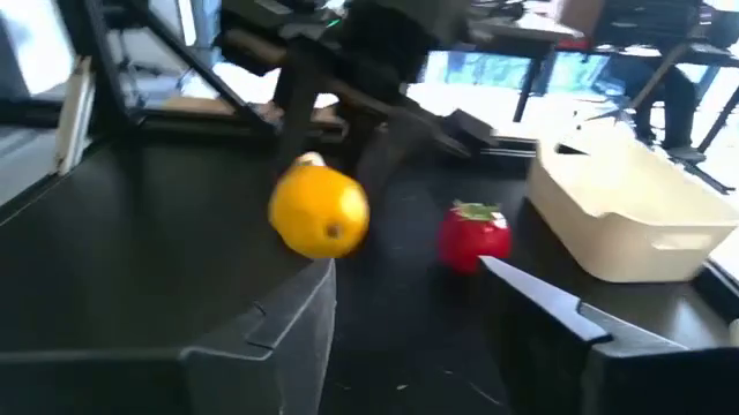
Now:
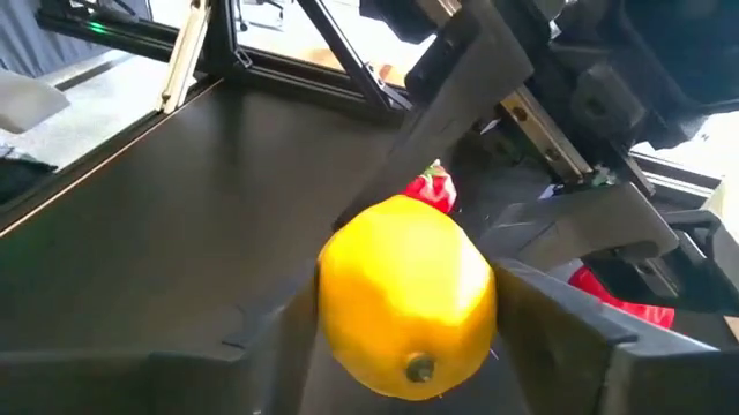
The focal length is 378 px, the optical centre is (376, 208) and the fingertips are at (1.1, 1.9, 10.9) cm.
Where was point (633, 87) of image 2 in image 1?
[379, 58]
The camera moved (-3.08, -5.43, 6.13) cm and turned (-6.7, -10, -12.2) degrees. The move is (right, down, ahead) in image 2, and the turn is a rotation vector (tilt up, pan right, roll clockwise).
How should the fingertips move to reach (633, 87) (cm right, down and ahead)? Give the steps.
Match in image 1: (379, 58)
Lens distortion: small
With the camera's turn undone = (379, 58) rotated by (6.7, 10, 12.2) degrees = (487, 12)
Shift in x = 487 - 633 = -146 px
Pixels from centre = 487 - 376 = 111 px
Depth = (focal length * move right - pixels from centre * move ahead) / shift = (378 * (-3.08) - 111 * 6.13) / (-146) = (-1164.24 - 680.43) / (-146) = -1844.67 / (-146) = 12.6 cm
Right of the camera = (x - centre x) * depth / focal length = (633 - 376) * 12.6 / 378 = 8.6 cm
Down from the camera = (y - centre y) * depth / focal length = (87 - 208) * 12.6 / 378 = -4.0 cm
Offset = (right, down, depth) - fingertips = (8.6, -4.0, 12.6) - (1.1, 1.9, 10.9) = (7.5, -5.9, 1.7) cm
Between the fingers? no
